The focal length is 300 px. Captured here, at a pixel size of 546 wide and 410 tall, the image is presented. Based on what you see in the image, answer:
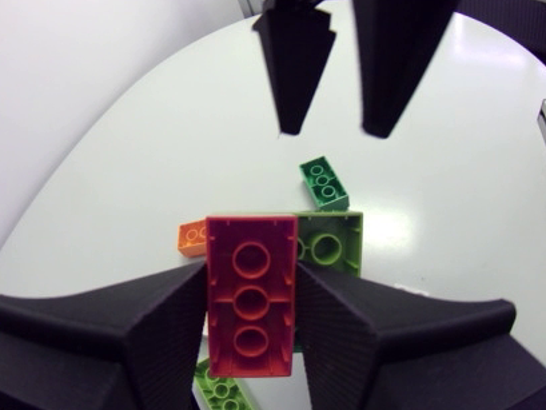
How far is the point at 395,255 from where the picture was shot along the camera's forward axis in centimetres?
26.0

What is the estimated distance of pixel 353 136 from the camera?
36.4 centimetres

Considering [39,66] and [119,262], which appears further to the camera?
[39,66]

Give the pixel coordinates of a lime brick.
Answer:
[329,242]

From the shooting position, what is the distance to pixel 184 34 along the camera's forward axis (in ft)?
2.780

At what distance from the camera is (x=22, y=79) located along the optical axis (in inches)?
16.83

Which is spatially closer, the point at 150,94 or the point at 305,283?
the point at 305,283

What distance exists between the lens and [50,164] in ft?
1.778

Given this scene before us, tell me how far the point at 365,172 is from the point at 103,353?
0.321 meters

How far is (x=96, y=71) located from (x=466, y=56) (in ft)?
2.657

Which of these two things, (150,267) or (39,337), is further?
(150,267)

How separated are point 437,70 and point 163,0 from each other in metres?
0.793

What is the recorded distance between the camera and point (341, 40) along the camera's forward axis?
1.755 ft

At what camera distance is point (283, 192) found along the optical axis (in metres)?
0.338

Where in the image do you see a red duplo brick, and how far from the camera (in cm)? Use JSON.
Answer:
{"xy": [251, 302], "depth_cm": 10.9}

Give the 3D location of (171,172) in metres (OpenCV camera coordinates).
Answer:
(-0.144, -0.045, 0.413)

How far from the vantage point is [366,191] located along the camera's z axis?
1.018 ft

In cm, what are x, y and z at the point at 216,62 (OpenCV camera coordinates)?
(-12.2, -31.8, 61.5)

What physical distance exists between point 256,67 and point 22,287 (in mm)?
583
